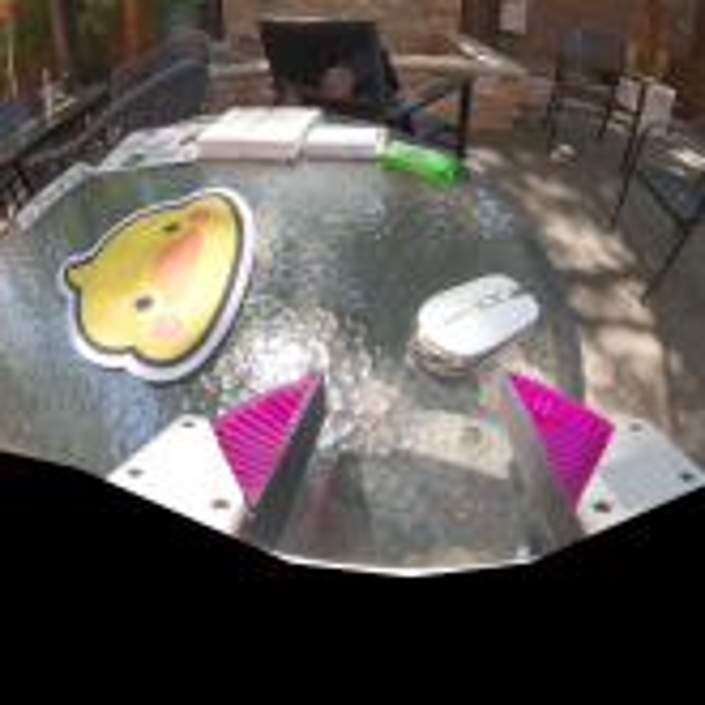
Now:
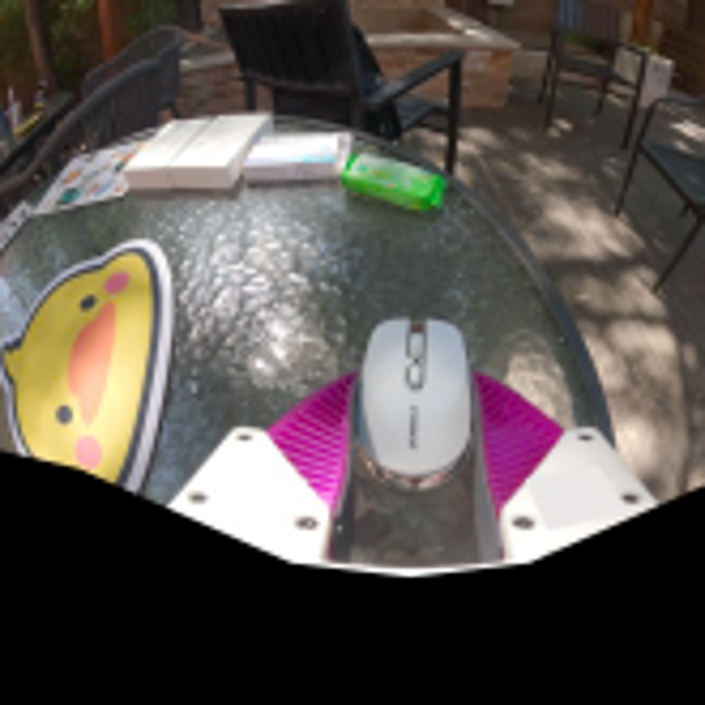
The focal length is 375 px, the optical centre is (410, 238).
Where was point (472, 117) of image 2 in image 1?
[479, 138]
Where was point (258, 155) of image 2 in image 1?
[315, 137]
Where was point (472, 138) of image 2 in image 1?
[478, 158]
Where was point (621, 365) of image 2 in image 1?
[608, 365]
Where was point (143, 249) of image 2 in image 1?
[223, 194]
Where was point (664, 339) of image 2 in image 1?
[651, 345]
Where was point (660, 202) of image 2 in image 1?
[653, 223]
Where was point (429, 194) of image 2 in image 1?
[443, 170]
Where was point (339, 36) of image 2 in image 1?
[368, 53]
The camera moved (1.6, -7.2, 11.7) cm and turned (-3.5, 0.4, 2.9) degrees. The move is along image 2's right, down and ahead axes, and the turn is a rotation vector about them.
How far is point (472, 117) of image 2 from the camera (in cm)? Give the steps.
In image 1: (479, 138)
Lens distortion: small
Without the rotation = (479, 138) rotated by (3.5, -0.4, -2.9) degrees = (472, 110)
Disparity in y = 110 − 117 = -7 px, too small to triangulate
Estimated depth ≈ 219.1 cm
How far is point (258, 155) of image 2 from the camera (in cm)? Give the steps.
In image 1: (315, 137)
Lens distortion: too large to triangulate
Estimated depth ≈ 34.6 cm
